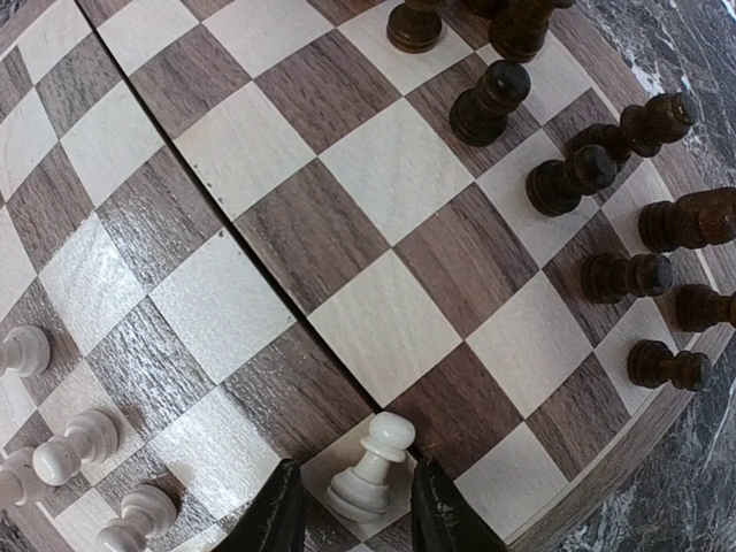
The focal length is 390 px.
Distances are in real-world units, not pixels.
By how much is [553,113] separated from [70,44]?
0.16 meters

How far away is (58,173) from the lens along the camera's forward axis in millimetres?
95

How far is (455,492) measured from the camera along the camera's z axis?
7.4 centimetres

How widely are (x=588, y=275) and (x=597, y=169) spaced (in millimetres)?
35

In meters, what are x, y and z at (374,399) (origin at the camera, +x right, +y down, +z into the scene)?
(0.004, 0.031, 0.098)

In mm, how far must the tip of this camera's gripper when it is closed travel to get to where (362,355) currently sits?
32

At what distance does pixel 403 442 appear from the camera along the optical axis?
3.48 inches

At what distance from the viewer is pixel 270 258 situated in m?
0.10

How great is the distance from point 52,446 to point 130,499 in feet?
0.09

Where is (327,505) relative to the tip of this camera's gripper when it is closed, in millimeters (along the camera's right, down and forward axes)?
(-9, 11, 2)

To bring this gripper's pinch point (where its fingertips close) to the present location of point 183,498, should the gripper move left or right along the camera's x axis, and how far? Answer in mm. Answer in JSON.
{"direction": "left", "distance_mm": 51}

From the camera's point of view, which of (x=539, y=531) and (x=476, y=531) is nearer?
(x=476, y=531)

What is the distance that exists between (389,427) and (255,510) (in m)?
0.04

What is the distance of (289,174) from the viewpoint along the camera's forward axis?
0.10m

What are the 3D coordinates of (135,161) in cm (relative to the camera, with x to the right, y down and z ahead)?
(-6.3, -3.3, 9.6)

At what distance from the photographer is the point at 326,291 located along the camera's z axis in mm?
98

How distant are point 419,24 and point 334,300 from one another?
0.08 metres

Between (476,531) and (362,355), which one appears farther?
(362,355)

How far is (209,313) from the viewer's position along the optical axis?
0.316 feet

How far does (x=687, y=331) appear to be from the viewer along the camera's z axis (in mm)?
104

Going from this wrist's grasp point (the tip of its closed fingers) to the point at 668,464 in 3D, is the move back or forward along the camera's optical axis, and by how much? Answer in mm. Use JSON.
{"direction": "forward", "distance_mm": 35}

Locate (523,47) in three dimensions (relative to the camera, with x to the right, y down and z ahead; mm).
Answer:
(50, -69, 98)

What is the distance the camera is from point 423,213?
0.10 metres

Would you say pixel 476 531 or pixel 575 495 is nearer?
pixel 476 531

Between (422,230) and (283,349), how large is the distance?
0.05 m
